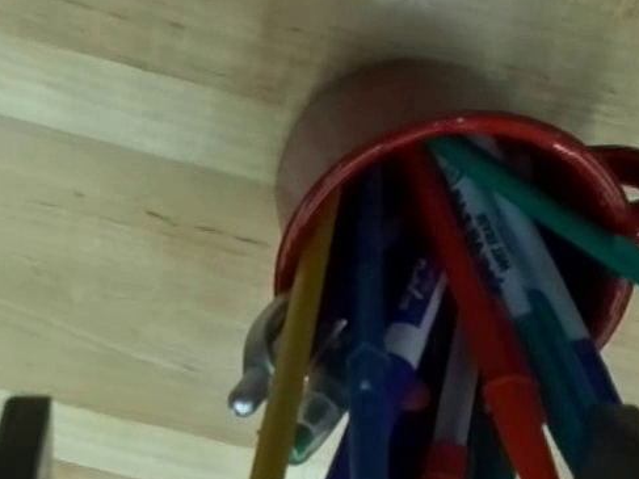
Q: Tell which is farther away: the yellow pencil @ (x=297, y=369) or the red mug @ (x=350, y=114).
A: The red mug.
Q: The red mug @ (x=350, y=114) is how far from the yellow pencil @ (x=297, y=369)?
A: About 9 cm.
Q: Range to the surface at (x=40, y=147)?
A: About 32 cm.
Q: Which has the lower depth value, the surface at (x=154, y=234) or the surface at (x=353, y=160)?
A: The surface at (x=353, y=160).
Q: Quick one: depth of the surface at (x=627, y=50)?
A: About 33 cm.
